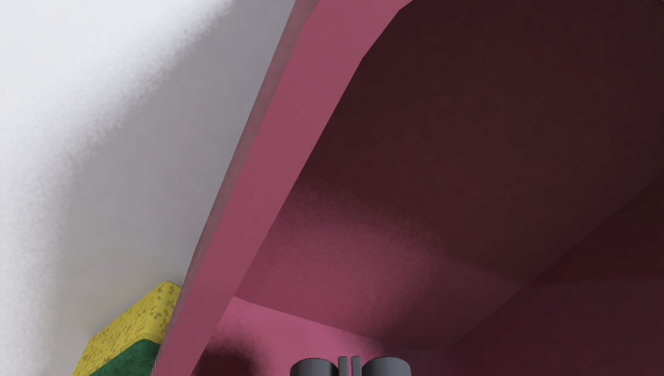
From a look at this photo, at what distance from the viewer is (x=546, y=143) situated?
130 millimetres

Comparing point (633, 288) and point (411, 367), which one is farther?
point (411, 367)

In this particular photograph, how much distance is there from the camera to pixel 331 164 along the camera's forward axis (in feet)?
0.451

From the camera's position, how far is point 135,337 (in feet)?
0.537

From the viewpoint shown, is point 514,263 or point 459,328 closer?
point 514,263

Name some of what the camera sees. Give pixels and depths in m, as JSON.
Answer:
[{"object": "bin", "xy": [441, 196], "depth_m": 0.144}]

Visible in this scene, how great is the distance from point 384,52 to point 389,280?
0.299 feet

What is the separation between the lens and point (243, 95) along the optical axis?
0.127 metres

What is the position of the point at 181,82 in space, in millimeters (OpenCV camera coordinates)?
(-42, -29, 125)

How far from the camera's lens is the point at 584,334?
0.461ft

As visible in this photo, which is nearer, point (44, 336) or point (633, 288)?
point (633, 288)

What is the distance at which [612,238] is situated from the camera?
0.470 ft

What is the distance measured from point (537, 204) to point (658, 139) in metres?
0.037

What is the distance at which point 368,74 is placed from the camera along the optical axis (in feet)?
0.387

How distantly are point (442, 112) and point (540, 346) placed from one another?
92 mm

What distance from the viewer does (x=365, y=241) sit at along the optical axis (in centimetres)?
15.9

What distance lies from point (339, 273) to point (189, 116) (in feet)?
0.263

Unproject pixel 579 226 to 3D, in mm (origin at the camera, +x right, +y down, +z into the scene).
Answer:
(84, 13, 151)
